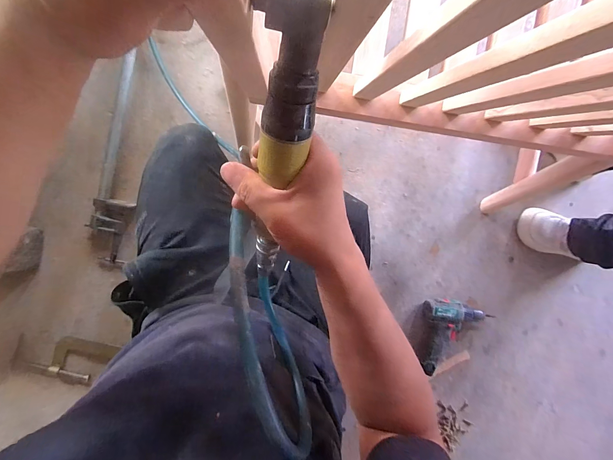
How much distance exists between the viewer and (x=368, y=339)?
0.284 m

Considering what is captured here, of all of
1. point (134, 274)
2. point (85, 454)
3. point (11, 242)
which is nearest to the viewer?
point (85, 454)

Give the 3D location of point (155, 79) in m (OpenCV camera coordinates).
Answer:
(-0.382, -0.381, 0.733)

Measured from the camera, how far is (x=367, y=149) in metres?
0.793

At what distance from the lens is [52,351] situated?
28.92 inches

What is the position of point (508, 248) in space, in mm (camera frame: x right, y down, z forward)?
(565, 51, 858)

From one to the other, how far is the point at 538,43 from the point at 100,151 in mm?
853

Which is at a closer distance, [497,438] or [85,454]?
[85,454]

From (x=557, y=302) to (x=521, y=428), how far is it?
372mm

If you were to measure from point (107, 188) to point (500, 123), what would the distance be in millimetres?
830

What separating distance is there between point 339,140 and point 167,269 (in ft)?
1.781

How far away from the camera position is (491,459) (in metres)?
0.855

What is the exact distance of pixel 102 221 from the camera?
72.0 cm

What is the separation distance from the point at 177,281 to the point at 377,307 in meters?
0.323

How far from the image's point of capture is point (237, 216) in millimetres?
284

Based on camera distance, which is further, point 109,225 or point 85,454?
point 109,225

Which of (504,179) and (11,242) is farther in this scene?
(504,179)

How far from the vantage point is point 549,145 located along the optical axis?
1.502ft

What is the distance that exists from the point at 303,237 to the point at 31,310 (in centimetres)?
85.7

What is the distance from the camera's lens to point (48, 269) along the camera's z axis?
73.0 cm

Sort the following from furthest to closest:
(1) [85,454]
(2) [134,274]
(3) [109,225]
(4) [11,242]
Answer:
(3) [109,225] → (2) [134,274] → (4) [11,242] → (1) [85,454]

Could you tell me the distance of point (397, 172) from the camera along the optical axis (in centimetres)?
81.2

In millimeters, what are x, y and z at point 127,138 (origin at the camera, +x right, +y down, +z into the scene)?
(-456, -234, 734)
